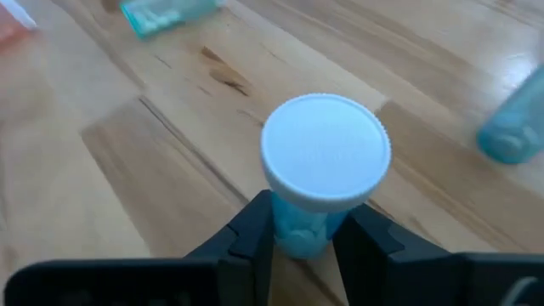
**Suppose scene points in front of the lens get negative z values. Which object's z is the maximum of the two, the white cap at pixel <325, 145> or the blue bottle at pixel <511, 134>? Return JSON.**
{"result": "the white cap"}

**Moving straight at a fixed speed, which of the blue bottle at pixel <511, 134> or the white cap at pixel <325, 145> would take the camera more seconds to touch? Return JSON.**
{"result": "the blue bottle"}

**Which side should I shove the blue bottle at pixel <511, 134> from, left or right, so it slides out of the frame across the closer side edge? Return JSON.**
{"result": "left"}

